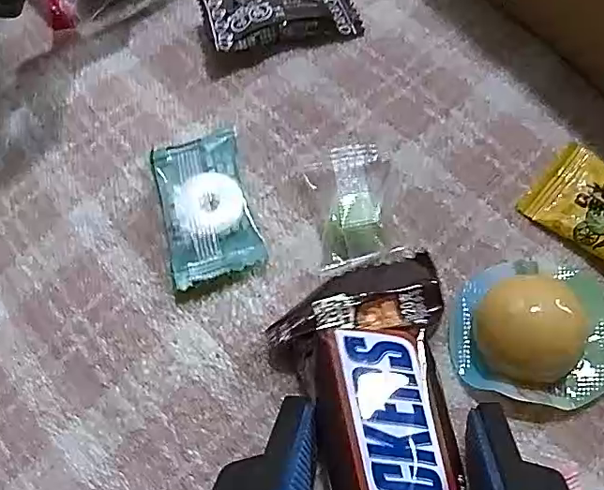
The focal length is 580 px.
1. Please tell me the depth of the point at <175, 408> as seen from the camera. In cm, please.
13 cm
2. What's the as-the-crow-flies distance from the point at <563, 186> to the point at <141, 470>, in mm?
134 mm
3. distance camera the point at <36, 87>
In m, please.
0.18 m
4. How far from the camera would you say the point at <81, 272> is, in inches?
6 in
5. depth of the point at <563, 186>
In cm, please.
15 cm
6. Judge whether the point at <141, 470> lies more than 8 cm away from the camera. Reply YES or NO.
YES
